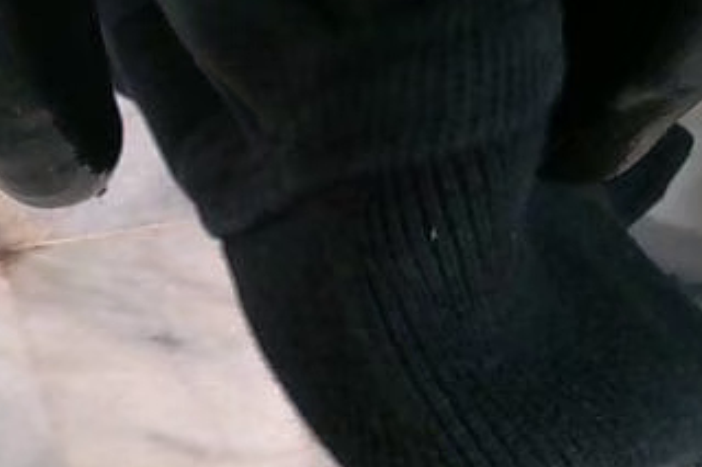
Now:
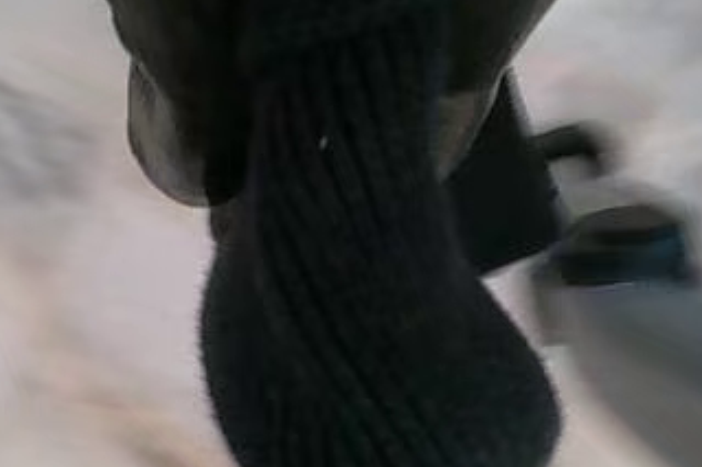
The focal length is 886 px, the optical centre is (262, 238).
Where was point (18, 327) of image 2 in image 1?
out of view
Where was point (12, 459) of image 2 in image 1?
out of view
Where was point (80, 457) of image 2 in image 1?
out of view
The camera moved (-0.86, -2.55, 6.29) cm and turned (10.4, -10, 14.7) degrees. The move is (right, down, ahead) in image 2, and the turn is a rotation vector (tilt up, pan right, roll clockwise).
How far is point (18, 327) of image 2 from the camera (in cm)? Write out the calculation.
In image 1: out of view, so can't triangulate
Depth ≈ 85.9 cm
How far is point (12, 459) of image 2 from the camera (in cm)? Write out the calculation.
In image 1: out of view, so can't triangulate
Depth ≈ 89.5 cm
